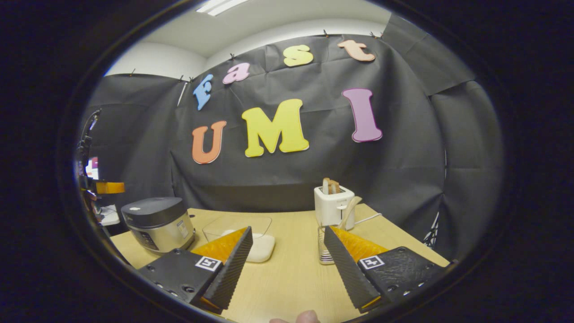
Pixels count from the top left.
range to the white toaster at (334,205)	17.7 in
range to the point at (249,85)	30.2 in
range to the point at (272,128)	28.7 in
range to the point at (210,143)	34.3 in
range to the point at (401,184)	22.0 in
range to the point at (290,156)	28.1 in
